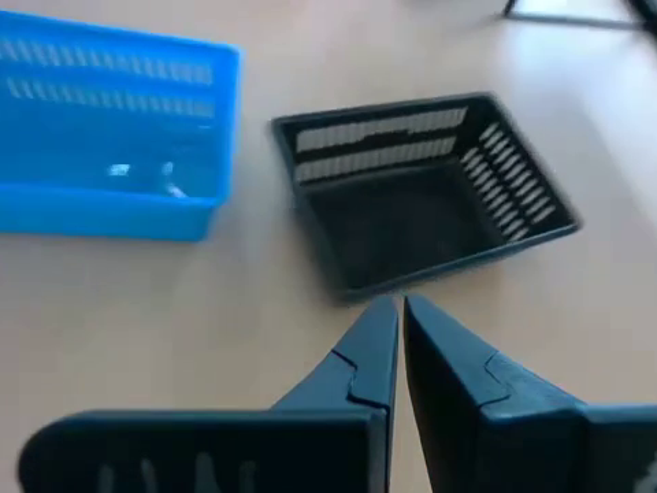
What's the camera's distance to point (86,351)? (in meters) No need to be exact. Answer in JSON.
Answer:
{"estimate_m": 0.23}
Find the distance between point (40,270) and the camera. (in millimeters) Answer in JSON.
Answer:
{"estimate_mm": 245}
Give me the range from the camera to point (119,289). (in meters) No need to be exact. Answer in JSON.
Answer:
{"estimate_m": 0.25}
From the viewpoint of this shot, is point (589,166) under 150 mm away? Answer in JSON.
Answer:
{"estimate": false}
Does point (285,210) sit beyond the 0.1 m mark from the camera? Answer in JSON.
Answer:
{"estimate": true}
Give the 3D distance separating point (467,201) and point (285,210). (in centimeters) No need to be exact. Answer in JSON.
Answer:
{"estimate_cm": 13}
